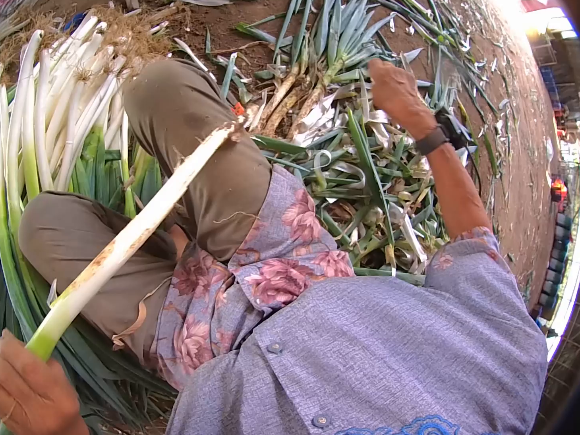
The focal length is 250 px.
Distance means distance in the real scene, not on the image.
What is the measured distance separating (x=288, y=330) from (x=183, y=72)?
0.294 metres

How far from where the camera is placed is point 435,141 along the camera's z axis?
0.970ft

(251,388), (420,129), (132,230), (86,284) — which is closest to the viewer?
(86,284)

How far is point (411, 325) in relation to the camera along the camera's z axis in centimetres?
18.3

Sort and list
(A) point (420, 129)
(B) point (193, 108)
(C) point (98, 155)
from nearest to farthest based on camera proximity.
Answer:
1. (B) point (193, 108)
2. (A) point (420, 129)
3. (C) point (98, 155)

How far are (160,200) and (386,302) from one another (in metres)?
0.218

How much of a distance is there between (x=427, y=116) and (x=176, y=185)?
0.348 meters

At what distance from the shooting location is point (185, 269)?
356 millimetres

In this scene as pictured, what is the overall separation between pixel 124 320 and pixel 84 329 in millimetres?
140

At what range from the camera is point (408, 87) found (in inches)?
12.12

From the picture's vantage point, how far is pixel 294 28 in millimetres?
642

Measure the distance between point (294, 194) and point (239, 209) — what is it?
7.9 cm

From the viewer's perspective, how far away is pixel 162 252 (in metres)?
0.447

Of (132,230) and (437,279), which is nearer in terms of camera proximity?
(132,230)

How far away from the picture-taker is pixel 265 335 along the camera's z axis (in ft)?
0.682

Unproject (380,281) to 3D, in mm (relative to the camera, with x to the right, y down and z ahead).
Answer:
(109, 74, 268)

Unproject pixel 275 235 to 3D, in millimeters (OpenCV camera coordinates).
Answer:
(-18, 23, 307)

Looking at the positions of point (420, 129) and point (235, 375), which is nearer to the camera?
point (235, 375)

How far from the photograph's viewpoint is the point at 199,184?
0.877 ft

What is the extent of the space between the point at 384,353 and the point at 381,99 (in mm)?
326

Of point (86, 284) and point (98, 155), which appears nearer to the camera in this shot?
point (86, 284)

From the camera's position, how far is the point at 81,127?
30.9 cm

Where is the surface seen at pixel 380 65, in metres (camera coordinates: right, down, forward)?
(0.150, -0.228, 0.304)
